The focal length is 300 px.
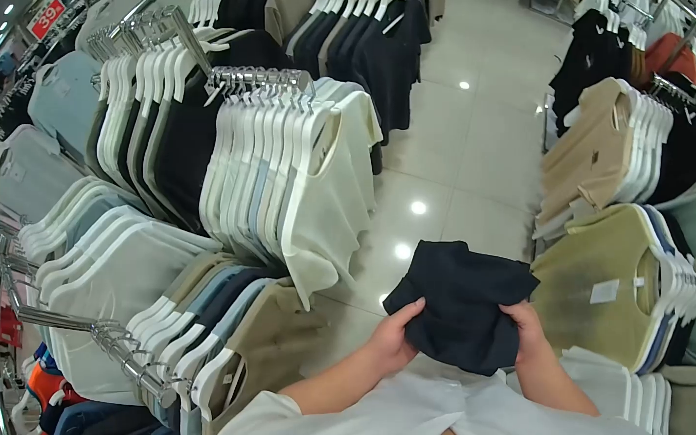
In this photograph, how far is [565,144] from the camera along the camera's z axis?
87.4 centimetres

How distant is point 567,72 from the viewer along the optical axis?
976mm

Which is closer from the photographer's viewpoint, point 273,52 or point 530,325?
point 530,325

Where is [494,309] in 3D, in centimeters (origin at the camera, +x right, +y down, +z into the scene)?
(18.7, 12.0, 34.5)

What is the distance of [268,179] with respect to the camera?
0.576m

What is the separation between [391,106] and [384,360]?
957 millimetres

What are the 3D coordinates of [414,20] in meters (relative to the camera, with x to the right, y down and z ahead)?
(0.207, -0.689, 0.869)

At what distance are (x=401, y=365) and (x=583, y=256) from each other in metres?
0.672

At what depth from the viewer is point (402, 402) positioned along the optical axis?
0.994ft

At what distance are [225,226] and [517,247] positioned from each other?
1336 mm

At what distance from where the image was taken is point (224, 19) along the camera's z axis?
2.243ft

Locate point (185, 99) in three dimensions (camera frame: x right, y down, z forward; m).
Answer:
(-0.318, -0.224, 0.487)

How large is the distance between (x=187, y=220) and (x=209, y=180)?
0.325 ft

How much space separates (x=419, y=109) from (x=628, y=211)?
4.748 feet

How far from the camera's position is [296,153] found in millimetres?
551

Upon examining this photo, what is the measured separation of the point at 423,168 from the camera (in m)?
1.583

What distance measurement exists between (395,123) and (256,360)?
1064mm

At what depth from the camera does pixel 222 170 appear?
0.604m

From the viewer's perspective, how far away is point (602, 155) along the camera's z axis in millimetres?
648
